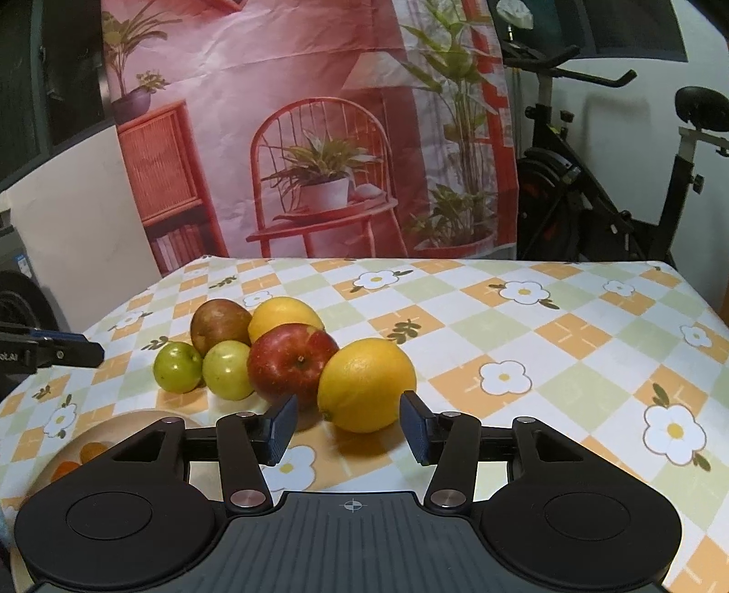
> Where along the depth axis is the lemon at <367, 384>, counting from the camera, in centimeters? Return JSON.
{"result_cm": 19}
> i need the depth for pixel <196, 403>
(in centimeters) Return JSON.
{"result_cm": 27}
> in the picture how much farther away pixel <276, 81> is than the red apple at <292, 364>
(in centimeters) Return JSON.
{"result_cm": 52}
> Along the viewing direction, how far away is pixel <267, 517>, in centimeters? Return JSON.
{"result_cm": 5}
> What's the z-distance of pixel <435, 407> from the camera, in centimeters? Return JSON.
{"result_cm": 22}
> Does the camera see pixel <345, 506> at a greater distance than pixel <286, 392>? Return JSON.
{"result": false}
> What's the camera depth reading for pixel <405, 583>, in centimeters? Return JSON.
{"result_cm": 4}
